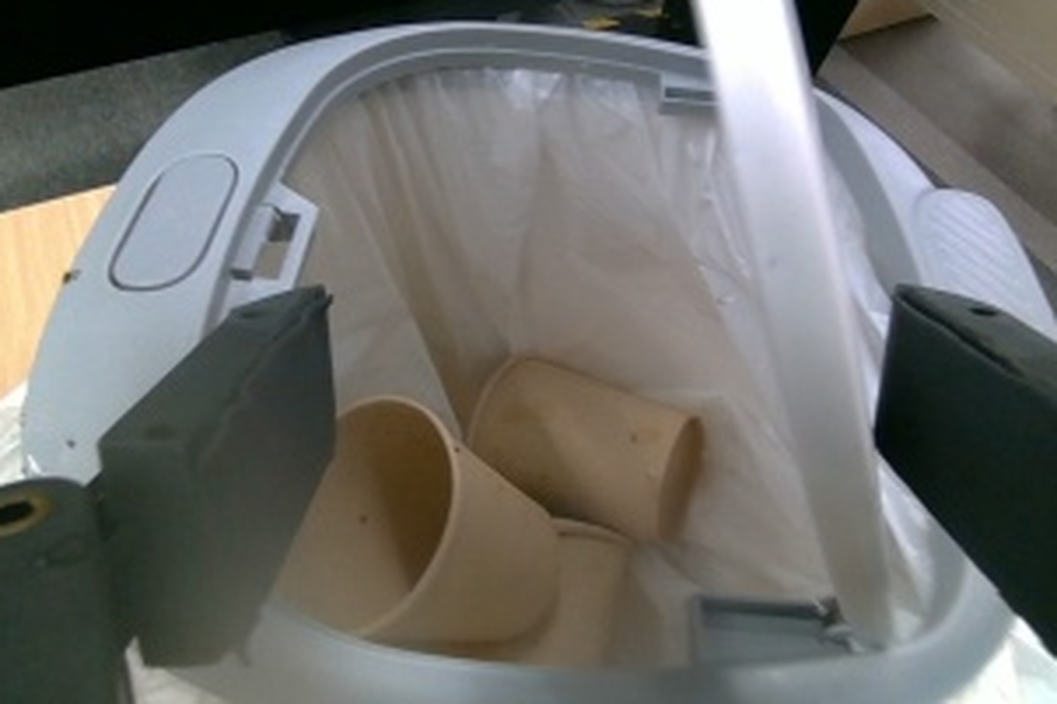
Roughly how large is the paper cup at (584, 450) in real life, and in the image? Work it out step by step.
Real size ≈ 9.3 cm
Edge pixels: (474, 410), (691, 489)
Size in pixels = √((691 − 474)² + (489 − 410)²) = 231 px
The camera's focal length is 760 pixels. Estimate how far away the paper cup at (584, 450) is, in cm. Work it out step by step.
Distance from the camera = focal length × real size / size in pixels = 760 × 9.3 / 231 = 30.6 cm
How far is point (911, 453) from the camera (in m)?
0.092
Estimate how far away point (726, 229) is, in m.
0.241
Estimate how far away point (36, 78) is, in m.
1.426
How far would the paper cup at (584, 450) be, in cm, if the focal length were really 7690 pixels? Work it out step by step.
Distance from the camera = focal length × real size / size in pixels = 7690 × 9.3 / 231 = 309.6 cm
